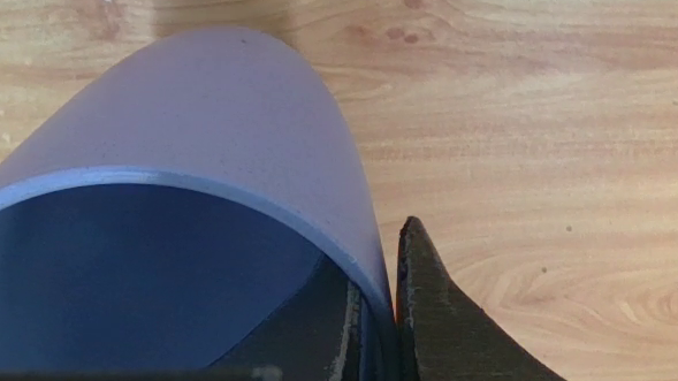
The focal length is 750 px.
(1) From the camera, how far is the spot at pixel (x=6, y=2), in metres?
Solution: 0.215 m
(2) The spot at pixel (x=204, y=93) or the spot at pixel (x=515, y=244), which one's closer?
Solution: The spot at pixel (x=204, y=93)
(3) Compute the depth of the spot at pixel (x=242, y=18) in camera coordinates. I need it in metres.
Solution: 0.218 m
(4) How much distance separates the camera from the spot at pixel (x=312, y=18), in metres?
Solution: 0.218 m
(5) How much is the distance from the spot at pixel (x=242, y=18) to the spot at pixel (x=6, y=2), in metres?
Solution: 0.066 m
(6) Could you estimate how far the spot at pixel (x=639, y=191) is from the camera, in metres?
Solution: 0.247 m
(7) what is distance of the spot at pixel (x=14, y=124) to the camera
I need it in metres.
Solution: 0.233 m
